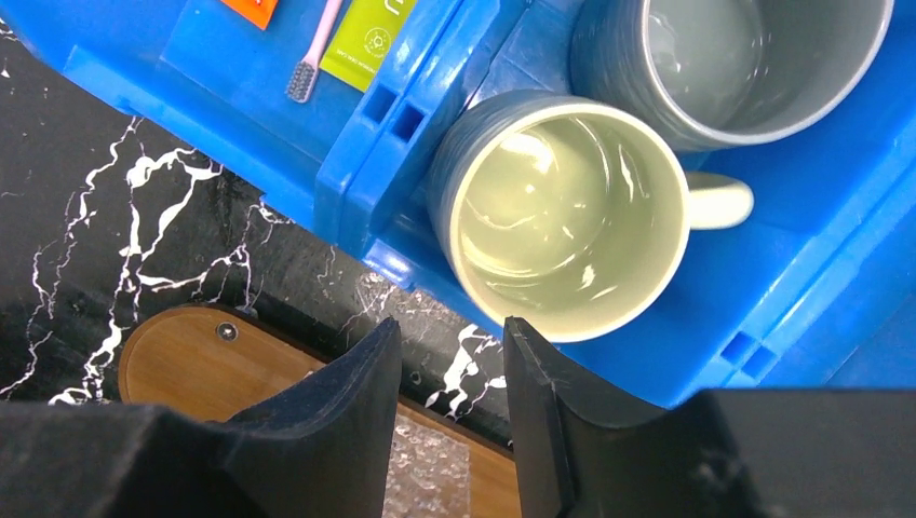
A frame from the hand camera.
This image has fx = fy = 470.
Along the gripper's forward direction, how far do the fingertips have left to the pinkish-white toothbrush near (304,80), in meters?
0.146 m
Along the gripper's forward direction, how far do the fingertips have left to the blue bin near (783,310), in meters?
0.010 m
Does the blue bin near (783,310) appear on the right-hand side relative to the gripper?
yes
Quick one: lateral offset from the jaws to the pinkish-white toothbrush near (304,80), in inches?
left: 2.8 in
